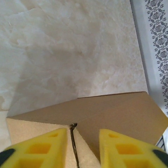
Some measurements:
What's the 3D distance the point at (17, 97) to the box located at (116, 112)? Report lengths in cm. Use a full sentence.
Measured point to point, the point at (17, 97) and the box located at (116, 112) are 16.0 cm apart.

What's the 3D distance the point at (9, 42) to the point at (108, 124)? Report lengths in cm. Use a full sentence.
Measured point to point, the point at (9, 42) and the point at (108, 124) are 20.3 cm apart.

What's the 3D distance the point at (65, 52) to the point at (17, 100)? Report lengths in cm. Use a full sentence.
Measured point to point, the point at (65, 52) and the point at (17, 100) are 14.5 cm apart.

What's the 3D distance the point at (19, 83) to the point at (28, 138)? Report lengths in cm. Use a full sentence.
Measured point to point, the point at (19, 83) and the point at (28, 138) are 10.1 cm apart.

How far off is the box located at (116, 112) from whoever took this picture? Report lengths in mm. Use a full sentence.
In camera coordinates, the box located at (116, 112) has a depth of 140 mm.

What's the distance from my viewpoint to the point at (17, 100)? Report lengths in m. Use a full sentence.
The range from the camera to the point at (17, 100) is 0.218 m.

